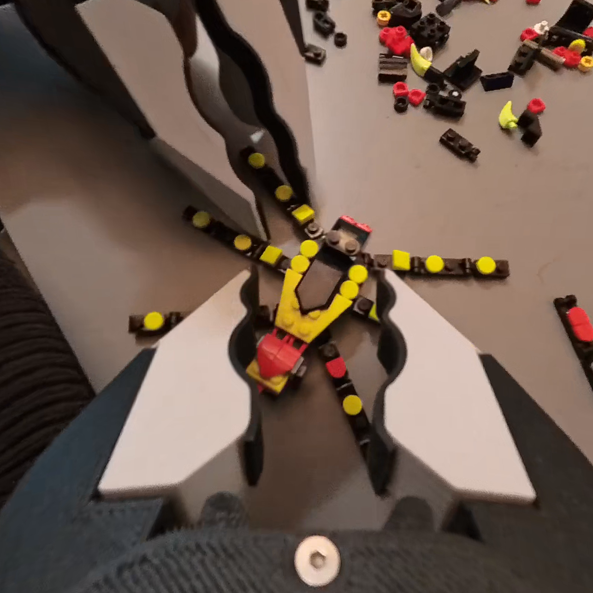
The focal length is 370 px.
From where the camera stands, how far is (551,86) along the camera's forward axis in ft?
0.67

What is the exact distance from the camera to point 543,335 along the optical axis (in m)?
0.16

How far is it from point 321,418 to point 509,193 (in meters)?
0.15

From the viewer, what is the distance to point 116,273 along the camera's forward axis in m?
0.19

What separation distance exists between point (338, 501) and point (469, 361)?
0.10 meters

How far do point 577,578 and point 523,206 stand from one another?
17.8 centimetres

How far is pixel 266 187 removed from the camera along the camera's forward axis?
196 millimetres

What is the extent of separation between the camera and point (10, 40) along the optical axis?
234mm

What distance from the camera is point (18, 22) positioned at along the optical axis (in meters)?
0.24

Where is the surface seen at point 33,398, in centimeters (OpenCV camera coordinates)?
(-9.7, 3.9, 14.5)

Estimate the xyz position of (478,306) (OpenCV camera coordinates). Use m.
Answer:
(0.087, 0.005, 0.170)

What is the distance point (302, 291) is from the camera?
15.5 centimetres

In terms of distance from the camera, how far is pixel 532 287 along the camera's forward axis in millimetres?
171

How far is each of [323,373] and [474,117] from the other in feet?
0.53

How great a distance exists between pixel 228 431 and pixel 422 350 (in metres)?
0.05

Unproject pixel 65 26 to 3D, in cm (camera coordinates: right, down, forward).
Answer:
(-7.0, -8.3, 12.1)

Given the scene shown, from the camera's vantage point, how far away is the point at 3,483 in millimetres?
127

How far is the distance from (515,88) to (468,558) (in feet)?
0.79
